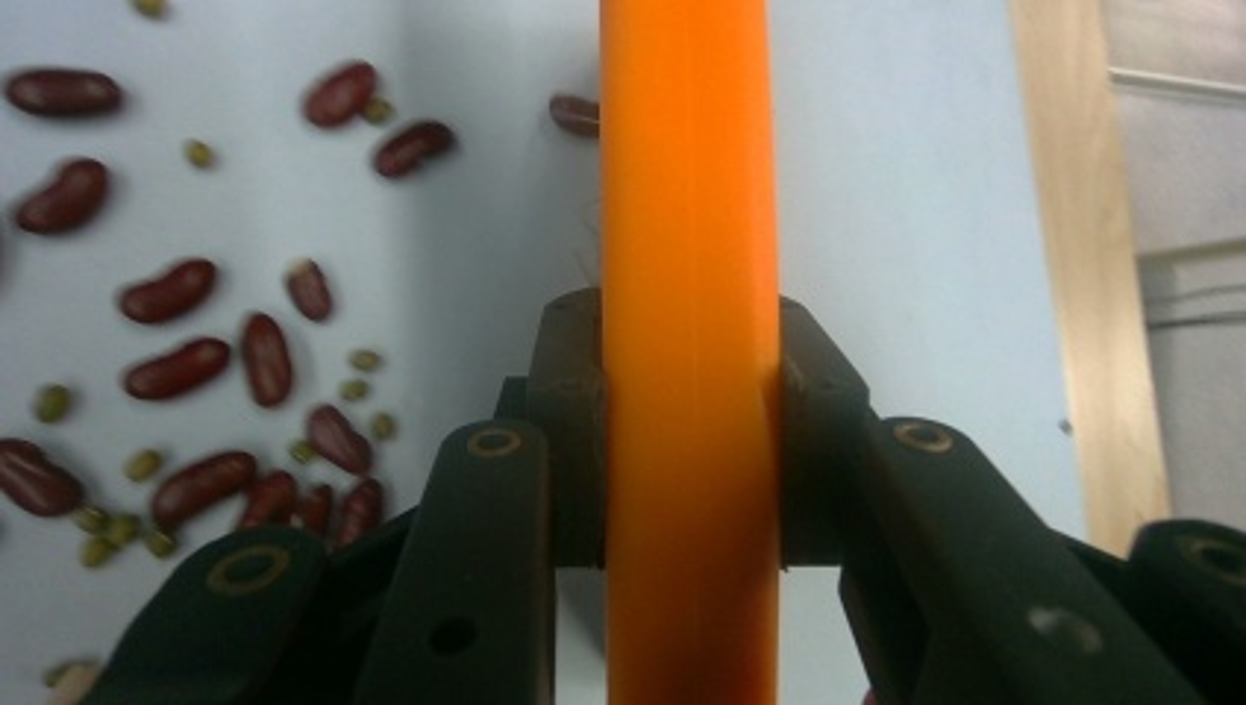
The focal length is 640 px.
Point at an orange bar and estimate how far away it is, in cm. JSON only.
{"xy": [689, 277], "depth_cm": 6.6}
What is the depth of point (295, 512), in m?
0.117
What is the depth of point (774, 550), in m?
0.069
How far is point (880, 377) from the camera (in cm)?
18.7
